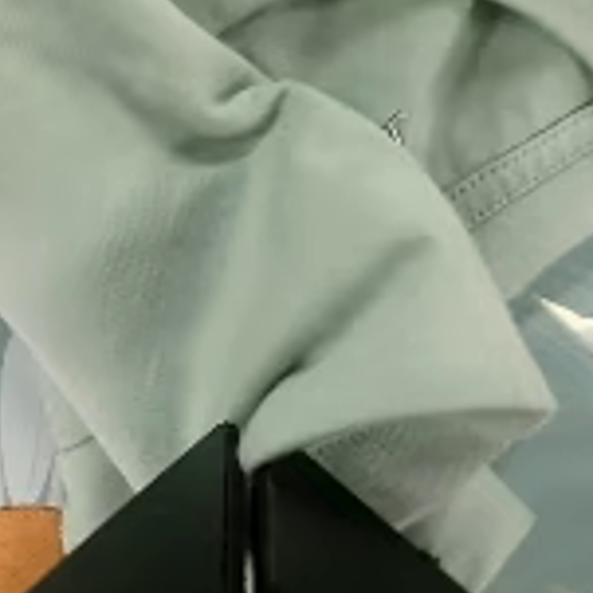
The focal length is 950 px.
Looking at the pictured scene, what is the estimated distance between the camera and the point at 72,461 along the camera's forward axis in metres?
0.201

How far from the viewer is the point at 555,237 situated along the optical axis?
21.6 cm

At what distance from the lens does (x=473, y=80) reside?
0.208 m

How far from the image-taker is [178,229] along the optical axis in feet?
0.505

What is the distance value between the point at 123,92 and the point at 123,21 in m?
0.012

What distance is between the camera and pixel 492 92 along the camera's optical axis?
0.681ft

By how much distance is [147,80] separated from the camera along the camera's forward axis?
16.1 centimetres

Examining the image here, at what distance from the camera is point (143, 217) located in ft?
0.508

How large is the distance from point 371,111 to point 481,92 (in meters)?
0.026

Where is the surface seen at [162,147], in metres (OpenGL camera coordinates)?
(-0.023, 0.026, -0.161)

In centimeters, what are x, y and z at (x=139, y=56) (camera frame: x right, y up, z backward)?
(-2.7, 4.1, -16.1)

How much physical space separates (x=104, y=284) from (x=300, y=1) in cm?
7.7

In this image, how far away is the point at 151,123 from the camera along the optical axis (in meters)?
0.162

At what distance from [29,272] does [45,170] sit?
0.018 m

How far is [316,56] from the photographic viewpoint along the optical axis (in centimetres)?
19.8

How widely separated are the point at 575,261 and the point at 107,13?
133 mm

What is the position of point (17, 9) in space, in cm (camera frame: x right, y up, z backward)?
(-4.8, 4.9, -16.0)

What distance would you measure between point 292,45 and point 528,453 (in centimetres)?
12.2
